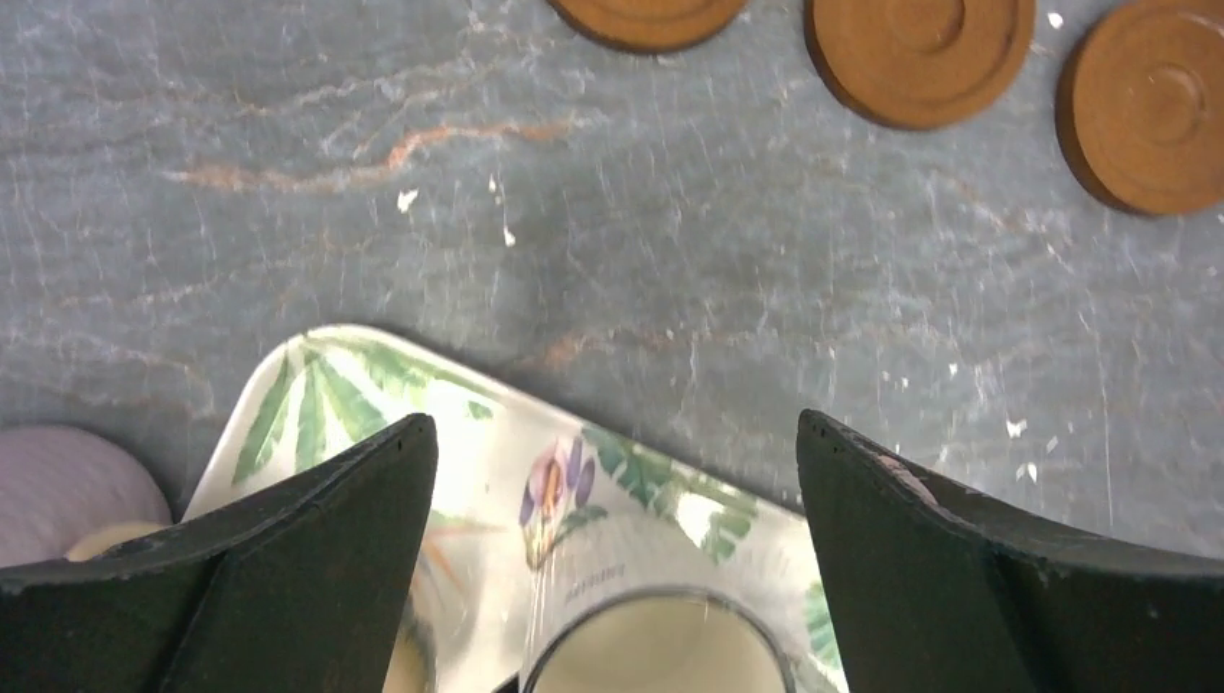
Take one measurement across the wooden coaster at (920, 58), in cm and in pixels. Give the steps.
Physical span ≈ 10.0 cm
Edge pixels: (816, 64), (1021, 64)
Span in the image = 1021 − 816 = 205 px
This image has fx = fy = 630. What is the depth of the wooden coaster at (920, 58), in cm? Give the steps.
Distance = focal length × physical span / span in the image = 630 × 10.0 / 205 = 30.7 cm
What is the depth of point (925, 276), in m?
0.30
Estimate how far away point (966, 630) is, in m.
0.08
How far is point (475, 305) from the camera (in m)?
0.28
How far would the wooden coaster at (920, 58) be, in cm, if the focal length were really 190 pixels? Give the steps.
Distance = focal length × physical span / span in the image = 190 × 10.0 / 205 = 9.3 cm
